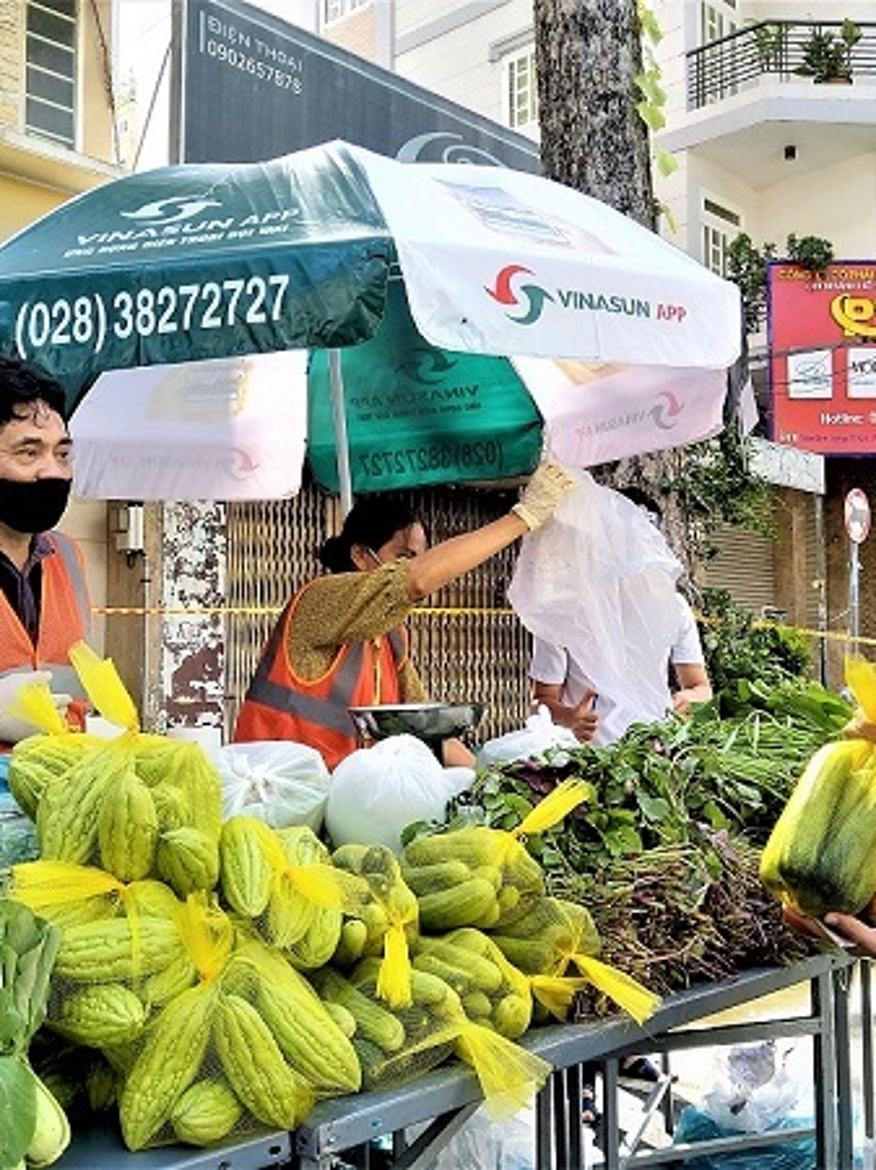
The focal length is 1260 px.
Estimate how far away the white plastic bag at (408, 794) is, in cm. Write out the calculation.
Endpoints: (329, 785), (471, 785)
True size ≈ 26.6 cm
Size in pixels = 471 − 329 = 142 px
Distance from the camera = focal length × true size ÷ size in pixels = 1260 × 26.6 ÷ 142 = 236.0 cm
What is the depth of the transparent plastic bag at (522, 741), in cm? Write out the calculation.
Endpoints: (477, 764), (573, 735)
True size ≈ 22.7 cm
Size in pixels = √((573 − 477)² + (764 − 735)²) = 100 px
Distance from the camera = focal length × true size ÷ size in pixels = 1260 × 22.7 ÷ 100 = 286.0 cm
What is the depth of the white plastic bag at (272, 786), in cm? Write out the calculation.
Endpoints: (221, 786), (329, 786)
True size ≈ 20.3 cm
Size in pixels = 329 − 221 = 108 px
Distance from the camera = focal length × true size ÷ size in pixels = 1260 × 20.3 ÷ 108 = 236.8 cm
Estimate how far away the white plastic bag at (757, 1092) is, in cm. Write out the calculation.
Endpoints: (703, 1098), (812, 1097)
True size ≈ 30.9 cm
Size in pixels = √((812 − 703)² + (1098 − 1097)²) = 109 px
Distance from the camera = focal length × true size ÷ size in pixels = 1260 × 30.9 ÷ 109 = 357.2 cm
